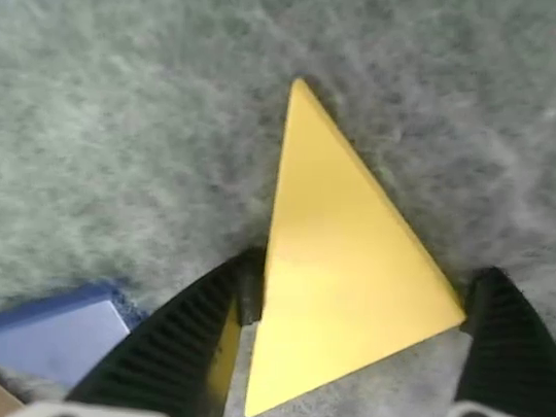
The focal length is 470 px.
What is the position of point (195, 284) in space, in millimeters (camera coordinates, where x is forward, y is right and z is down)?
(106, -19, 17)

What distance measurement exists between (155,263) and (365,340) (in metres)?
0.06

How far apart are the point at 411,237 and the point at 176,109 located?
0.06m

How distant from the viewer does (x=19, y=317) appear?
0.406ft

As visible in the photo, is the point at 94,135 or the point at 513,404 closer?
the point at 513,404

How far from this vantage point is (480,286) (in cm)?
11.0

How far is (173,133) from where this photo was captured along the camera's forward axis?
103 millimetres

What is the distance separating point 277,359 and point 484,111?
8.0cm

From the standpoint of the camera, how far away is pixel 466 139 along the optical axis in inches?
3.89

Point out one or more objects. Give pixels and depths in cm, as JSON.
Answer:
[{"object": "yellow triangle", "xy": [338, 266], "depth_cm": 11.0}]

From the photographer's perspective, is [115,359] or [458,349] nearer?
[115,359]

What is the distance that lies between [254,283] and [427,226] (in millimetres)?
43

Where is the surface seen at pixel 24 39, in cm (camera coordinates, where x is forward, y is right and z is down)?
(9.5, -5.2, -3.4)

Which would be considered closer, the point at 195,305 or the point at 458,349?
the point at 195,305

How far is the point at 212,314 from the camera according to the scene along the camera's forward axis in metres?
0.10

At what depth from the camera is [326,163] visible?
3.87 inches

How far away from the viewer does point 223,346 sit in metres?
0.10

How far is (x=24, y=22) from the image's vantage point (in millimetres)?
93
